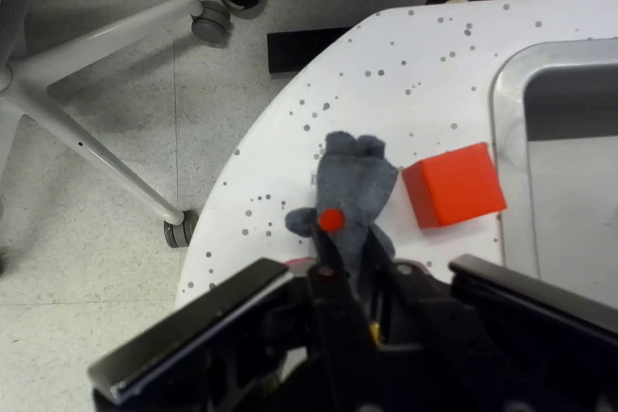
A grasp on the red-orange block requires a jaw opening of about 1.5 inches.
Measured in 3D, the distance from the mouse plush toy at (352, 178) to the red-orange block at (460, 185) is 1.8 inches.
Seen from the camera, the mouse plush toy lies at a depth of 6.4 inches.
